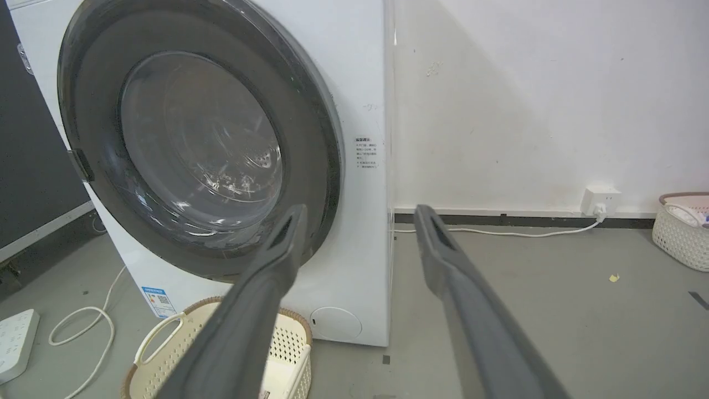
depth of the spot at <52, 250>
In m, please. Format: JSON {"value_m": 1.090}
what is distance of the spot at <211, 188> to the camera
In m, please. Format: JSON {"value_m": 0.521}
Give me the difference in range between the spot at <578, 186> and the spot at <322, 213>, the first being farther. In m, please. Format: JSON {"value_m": 0.499}
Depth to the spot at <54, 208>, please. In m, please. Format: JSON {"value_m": 0.954}
